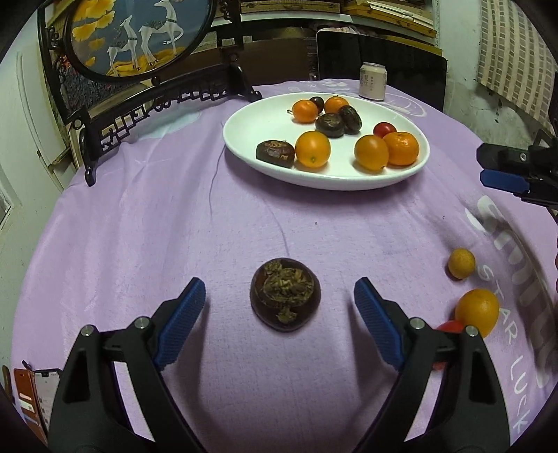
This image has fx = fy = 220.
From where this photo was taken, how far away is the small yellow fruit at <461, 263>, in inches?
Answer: about 4.5 in
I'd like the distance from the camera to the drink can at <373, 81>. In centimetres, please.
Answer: about 37.2 cm
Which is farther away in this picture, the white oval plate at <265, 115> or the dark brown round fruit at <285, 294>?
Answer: the white oval plate
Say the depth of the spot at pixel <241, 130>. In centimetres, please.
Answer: about 25.8 cm
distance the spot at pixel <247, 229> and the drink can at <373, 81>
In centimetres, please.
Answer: about 44.7 cm
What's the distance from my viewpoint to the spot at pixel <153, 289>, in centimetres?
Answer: about 13.7 cm
